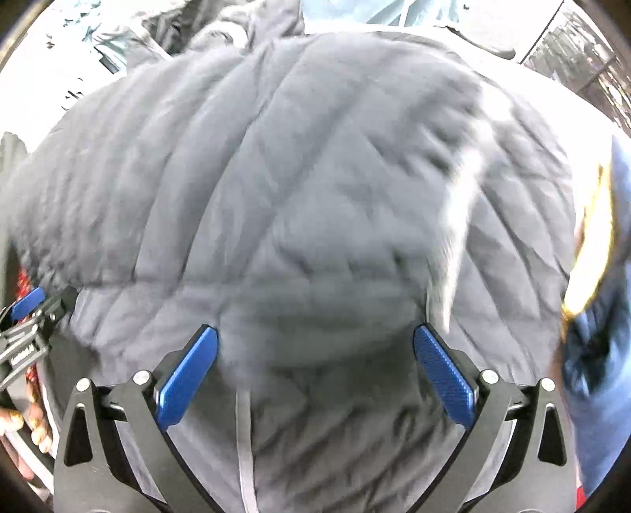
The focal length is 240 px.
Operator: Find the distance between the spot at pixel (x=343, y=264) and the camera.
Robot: 104 millimeters
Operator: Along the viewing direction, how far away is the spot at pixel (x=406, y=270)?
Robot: 102 millimeters
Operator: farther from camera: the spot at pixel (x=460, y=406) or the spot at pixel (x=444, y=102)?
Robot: the spot at pixel (x=444, y=102)
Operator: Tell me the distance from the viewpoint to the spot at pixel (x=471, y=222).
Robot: 99 millimeters
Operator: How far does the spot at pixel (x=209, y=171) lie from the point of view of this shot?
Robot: 112 millimeters
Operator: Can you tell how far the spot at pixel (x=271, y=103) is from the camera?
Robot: 110 millimeters
